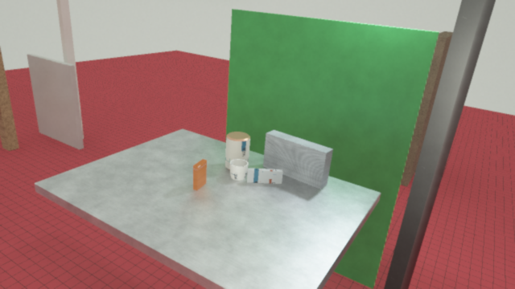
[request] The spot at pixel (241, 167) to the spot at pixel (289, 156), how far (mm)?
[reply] 156
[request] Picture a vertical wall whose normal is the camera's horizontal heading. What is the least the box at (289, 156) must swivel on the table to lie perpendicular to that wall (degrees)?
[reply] 55
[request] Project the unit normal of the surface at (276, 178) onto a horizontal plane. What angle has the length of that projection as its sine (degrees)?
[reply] 90
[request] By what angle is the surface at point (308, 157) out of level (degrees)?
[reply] 90
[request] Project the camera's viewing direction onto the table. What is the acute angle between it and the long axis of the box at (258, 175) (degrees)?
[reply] 85
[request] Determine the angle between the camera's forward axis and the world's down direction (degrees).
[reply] 68
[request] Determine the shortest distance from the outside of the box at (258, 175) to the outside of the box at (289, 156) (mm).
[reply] 45
